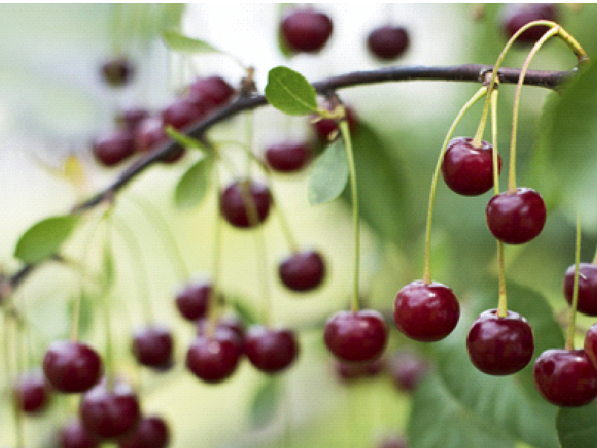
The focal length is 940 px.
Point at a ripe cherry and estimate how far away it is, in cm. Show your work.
Location: (500, 343)
Edges: (466, 342), (533, 344)
Apparent size = √((533 − 466)² + (344 − 342)²) = 67 px
True size ≈ 1.9 cm
Distance = focal length × true size / apparent size = 940 × 1.9 / 67 = 26.7 cm
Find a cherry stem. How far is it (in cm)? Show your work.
Location: (436, 182)
Edges: (424, 283), (482, 87)
Apparent size = √((482 − 424)² + (283 − 87)²) = 204 px
True size ≈ 5.7 cm
Distance = focal length × true size / apparent size = 940 × 5.7 / 204 = 26.3 cm
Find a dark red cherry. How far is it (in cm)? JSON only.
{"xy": [566, 377], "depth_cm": 26.0}
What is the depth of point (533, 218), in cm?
24.4
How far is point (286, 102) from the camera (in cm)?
28.1
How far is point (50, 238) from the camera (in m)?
0.32
